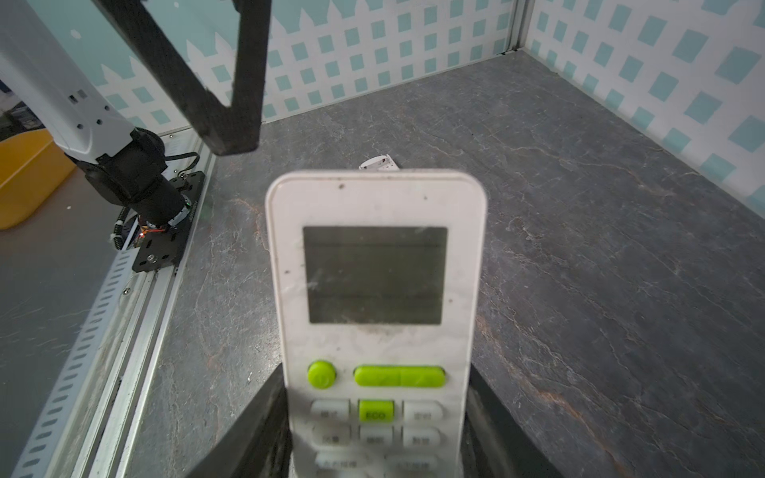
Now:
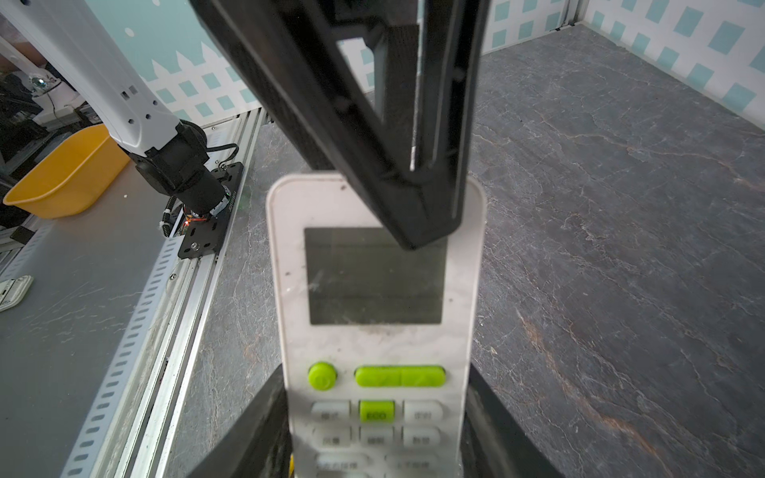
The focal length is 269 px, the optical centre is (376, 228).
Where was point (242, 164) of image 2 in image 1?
[203, 173]
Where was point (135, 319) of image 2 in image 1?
[82, 339]
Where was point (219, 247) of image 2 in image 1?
[179, 258]
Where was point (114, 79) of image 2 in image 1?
[60, 82]
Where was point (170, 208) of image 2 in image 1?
[122, 220]
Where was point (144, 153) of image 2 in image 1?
[95, 160]
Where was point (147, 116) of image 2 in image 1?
[98, 121]
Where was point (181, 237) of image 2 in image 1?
[135, 249]
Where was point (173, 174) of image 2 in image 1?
[128, 182]
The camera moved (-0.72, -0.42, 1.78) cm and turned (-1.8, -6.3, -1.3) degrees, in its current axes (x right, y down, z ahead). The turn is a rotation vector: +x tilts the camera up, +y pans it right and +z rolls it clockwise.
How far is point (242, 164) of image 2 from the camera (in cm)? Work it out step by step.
Match in image 1: (203, 173)
Lens distortion: small
Corrected for the turn = (203, 173) rotated by (1.8, 6.3, 1.3) degrees = (242, 164)
Disparity in x = 242 - 242 = 0 px, too small to triangulate
Depth by eye ≈ 53.1 cm
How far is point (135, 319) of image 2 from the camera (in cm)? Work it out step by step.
Match in image 1: (82, 339)
Lens distortion: small
Corrected for the turn = (82, 339) rotated by (1.8, 6.3, 1.3) degrees = (141, 313)
Disparity in x = 141 - 135 = 6 px, too small to triangulate
Depth by eye ≈ 37.9 cm
